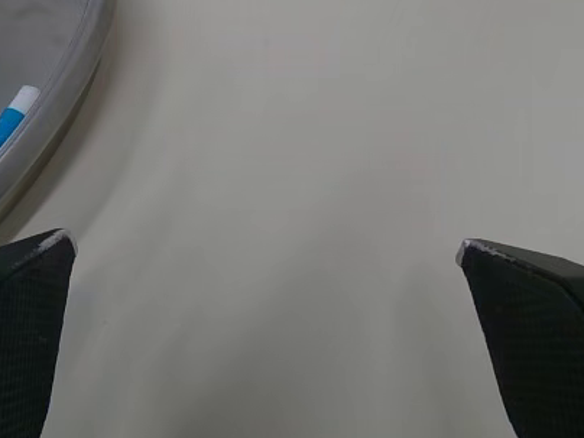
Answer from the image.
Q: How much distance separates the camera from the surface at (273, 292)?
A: about 13.0 centimetres
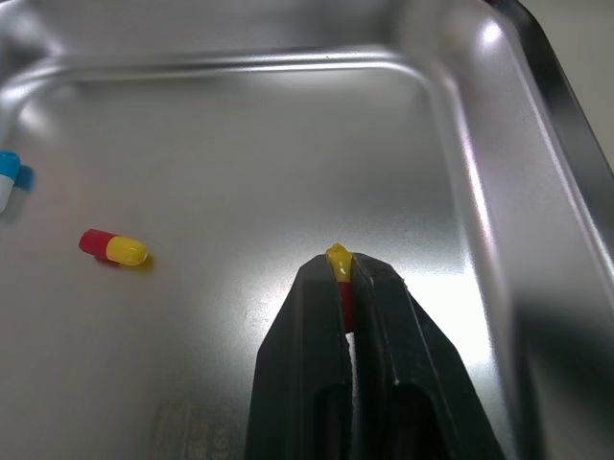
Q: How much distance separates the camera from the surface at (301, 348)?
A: about 6.5 centimetres
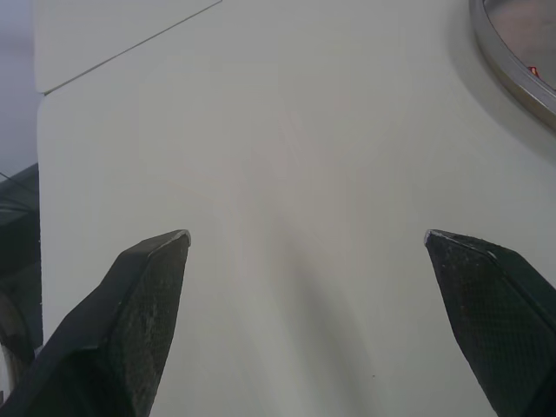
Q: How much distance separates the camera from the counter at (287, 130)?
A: about 21.5 centimetres
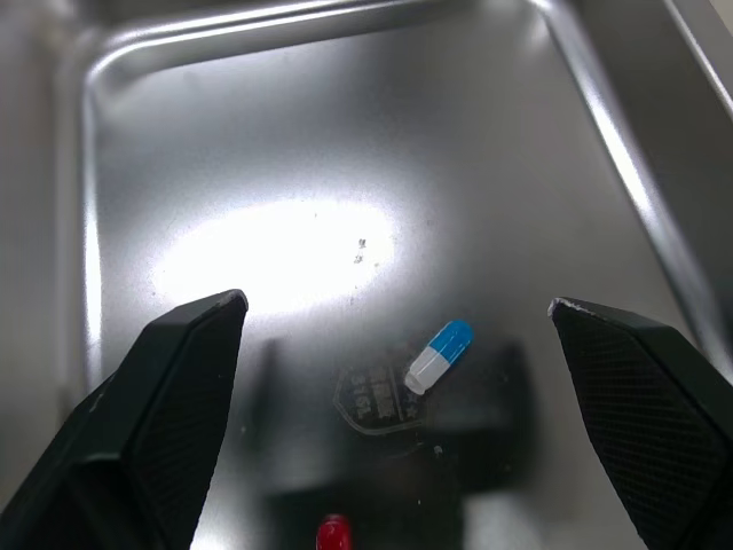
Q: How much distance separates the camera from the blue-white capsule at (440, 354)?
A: about 11.2 centimetres
